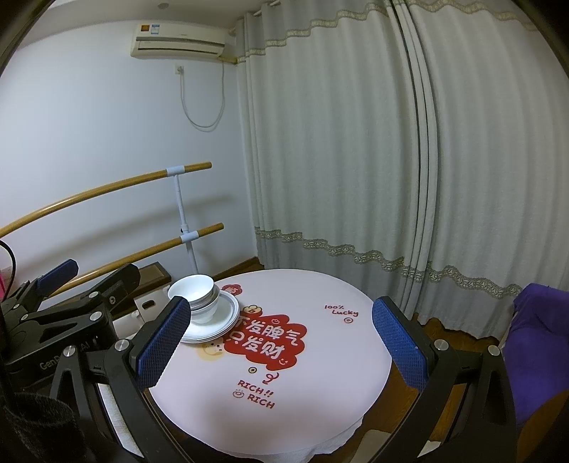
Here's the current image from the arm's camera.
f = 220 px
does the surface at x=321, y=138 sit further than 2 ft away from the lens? Yep
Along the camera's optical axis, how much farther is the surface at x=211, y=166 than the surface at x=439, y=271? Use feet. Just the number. 1.6
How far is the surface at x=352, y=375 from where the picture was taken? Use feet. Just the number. 1.1
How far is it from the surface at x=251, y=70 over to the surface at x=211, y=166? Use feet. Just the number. 2.8
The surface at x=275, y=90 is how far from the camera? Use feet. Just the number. 4.3
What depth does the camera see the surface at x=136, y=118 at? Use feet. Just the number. 3.8
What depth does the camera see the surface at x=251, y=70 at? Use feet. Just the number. 4.4
